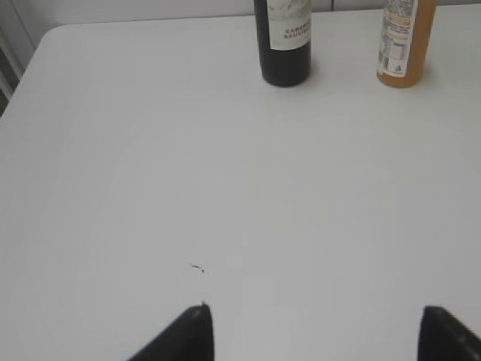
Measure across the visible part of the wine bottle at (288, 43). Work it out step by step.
Actual size: about 5.7 cm
Edges: (258, 43), (309, 43)
Size in the image = 309 - 258 = 51 px
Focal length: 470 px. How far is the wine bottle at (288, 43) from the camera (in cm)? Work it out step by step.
Distance = focal length * actual size / size in the image = 470 * 5.7 / 51 = 52.5 cm
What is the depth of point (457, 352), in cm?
9.4
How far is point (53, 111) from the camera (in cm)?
51.1
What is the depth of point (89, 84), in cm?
54.4
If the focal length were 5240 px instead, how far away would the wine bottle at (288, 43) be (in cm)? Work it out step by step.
Distance = focal length * actual size / size in the image = 5240 * 5.7 / 51 = 585.6 cm
